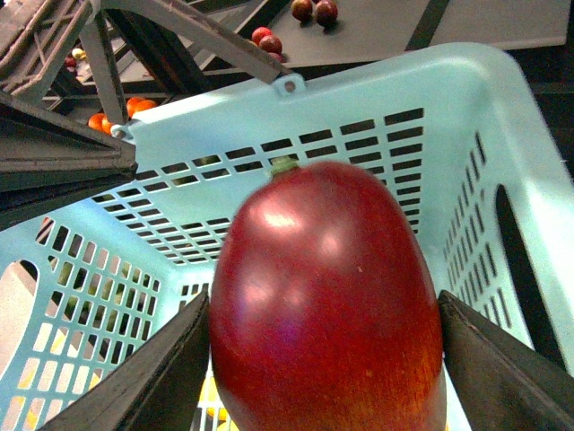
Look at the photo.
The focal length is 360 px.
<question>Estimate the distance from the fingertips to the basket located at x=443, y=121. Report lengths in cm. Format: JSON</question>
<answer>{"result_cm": 17.7}</answer>
